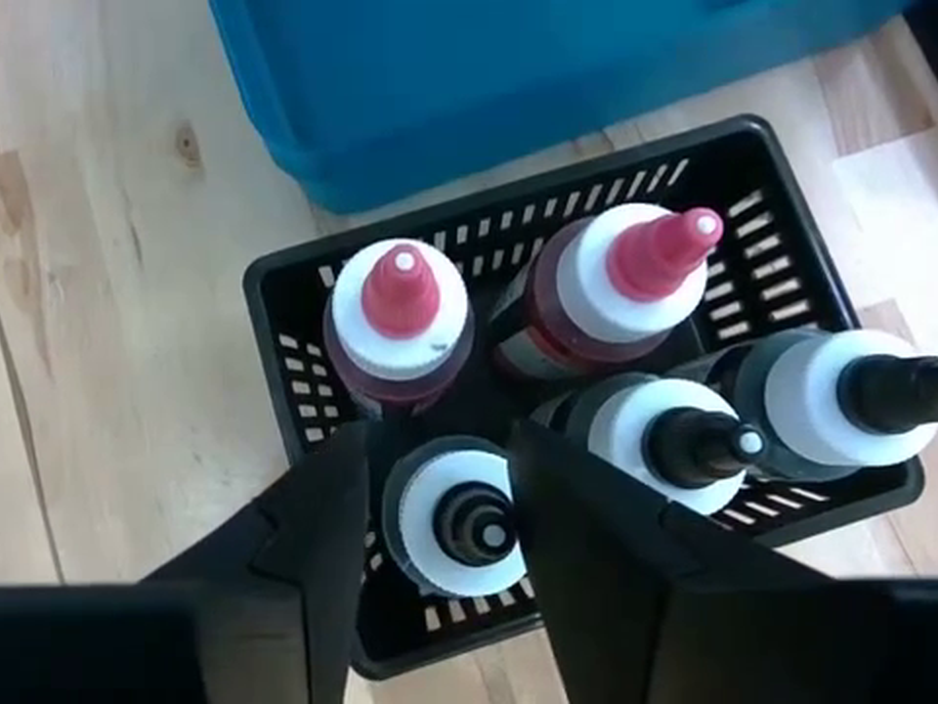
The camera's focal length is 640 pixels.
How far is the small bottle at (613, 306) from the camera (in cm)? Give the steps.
Real size ≈ 3.1 cm
Endpoints: (585, 219), (631, 359)
Size in the image = sqrt((631 - 585)^2 + (359 - 219)^2) = 147 px
Distance = focal length * real size / size in the image = 640 * 3.1 / 147 = 13.5 cm
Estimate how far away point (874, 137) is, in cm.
23.6
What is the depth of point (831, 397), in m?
0.12
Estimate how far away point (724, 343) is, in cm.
21.1
